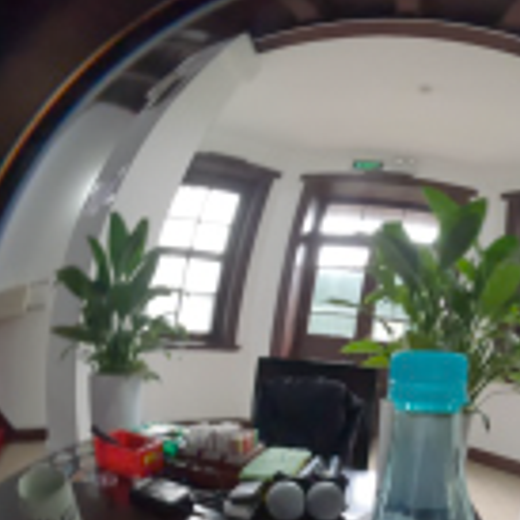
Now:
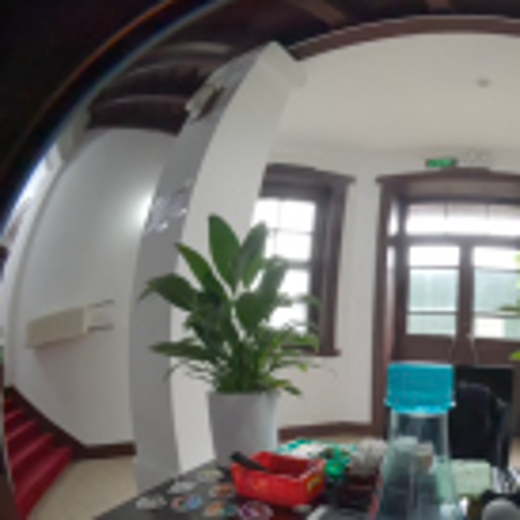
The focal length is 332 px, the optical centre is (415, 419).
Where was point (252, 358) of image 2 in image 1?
[124, 344]
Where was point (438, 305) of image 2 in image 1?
[341, 306]
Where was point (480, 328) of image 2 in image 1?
[378, 331]
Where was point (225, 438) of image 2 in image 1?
[98, 417]
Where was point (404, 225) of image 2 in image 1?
[319, 224]
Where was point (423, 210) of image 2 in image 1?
[340, 211]
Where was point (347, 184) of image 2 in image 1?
[272, 178]
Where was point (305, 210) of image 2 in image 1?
[229, 202]
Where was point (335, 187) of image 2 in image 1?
[261, 181]
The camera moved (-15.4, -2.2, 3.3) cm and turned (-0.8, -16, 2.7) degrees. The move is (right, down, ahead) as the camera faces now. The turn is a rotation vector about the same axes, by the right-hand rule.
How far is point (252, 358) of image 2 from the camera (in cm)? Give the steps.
Match in image 1: (124, 344)
Lens distortion: too large to triangulate
Depth ~ 58.8 cm
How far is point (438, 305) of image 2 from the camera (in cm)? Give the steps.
Match in image 1: (341, 306)
Lens distortion: too large to triangulate
Depth ~ 359.0 cm
